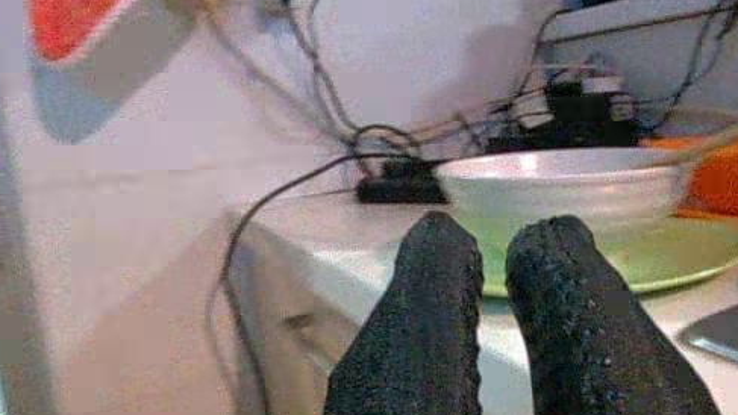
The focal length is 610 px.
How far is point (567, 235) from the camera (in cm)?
9.4
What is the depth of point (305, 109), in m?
0.817
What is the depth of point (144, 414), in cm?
74.8
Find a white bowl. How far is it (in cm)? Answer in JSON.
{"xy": [500, 193], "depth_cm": 31.5}
